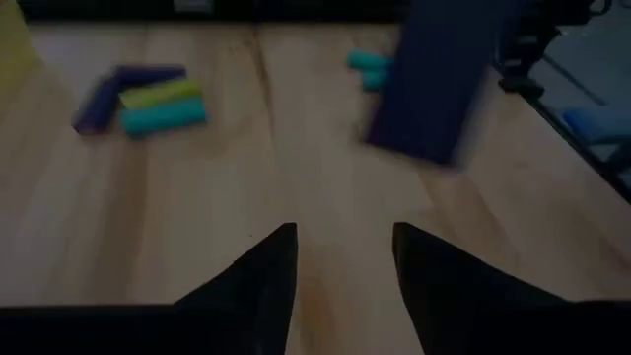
In this picture, how far from the camera is the spot at x=200, y=64?
=> 39.4 cm
From the camera's point of view, is the spot at x=234, y=192 or the spot at x=436, y=251 farther away?
=> The spot at x=234, y=192
Depth of the spot at x=228, y=23 from the viewer?
=> 46.8 cm
Tell me the distance from the camera to the spot at x=585, y=245.
=> 27.8 cm
please estimate depth for the spot at x=551, y=263
=> 26.2 cm
Depth estimate for the spot at x=145, y=241, please.
=> 24.0 cm
For the log: distance between the spot at x=551, y=263 and the spot at x=234, y=192?
=> 27.3 cm
how far is the spot at x=200, y=64 from the spot at x=145, y=241 in real life
=> 24.5 cm
